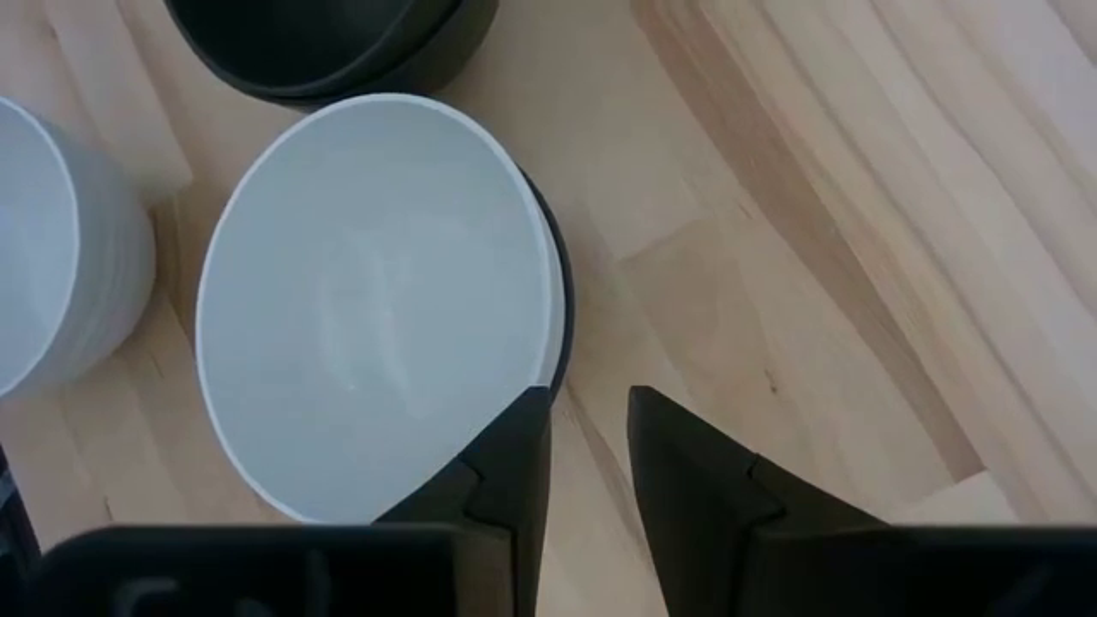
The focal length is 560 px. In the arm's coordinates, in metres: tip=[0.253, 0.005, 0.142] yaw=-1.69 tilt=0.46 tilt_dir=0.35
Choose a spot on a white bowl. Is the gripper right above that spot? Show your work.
White bowl: pixel (371, 293)
Spot straight below the gripper: (641, 369)
Gap right in the image ≈ -0.122 m
Gap up in the image ≈ 0.035 m
Image right, in the arm's axes = (cos(yaw), sin(yaw)) = (cos(-1.69), sin(-1.69)) = (-0.119, -0.993)
Image up, in the arm's axes = (-sin(yaw), cos(yaw)) = (0.993, -0.119)
Move = gap right · image right + gap up · image up = -0.122 · (-0.119, -0.993) + 0.035 · (0.993, -0.119) = (0.049, 0.117) m
New position = tip + move = (0.253, 0.005) + (0.049, 0.117) = (0.302, 0.122) m
Distance to move = √(0.049² + 0.117²) = 0.127 m
Lined up (within 0.02 m)? 0.127 ≥ 0.02, so no
